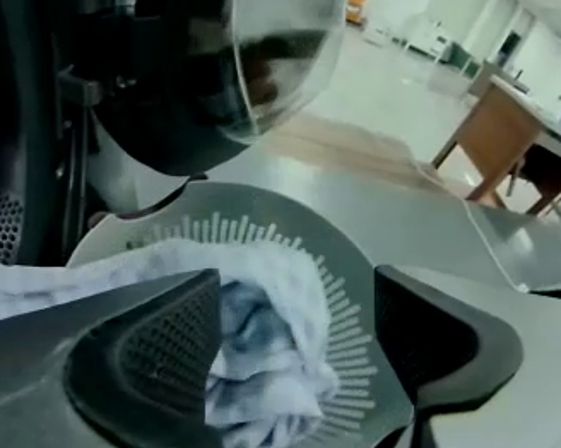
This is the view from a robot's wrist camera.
excess range of the basket @ (255, 219) relative to the point at (173, 149): 120 millimetres
the point at (358, 236) z-depth: 695 millimetres
the point at (457, 134)-the point at (406, 43) closer to camera: the point at (457, 134)
camera-to-point at (248, 105) distance: 219 millimetres
the point at (440, 253) z-depth: 735 millimetres
the point at (69, 259) camera range: 218 millimetres
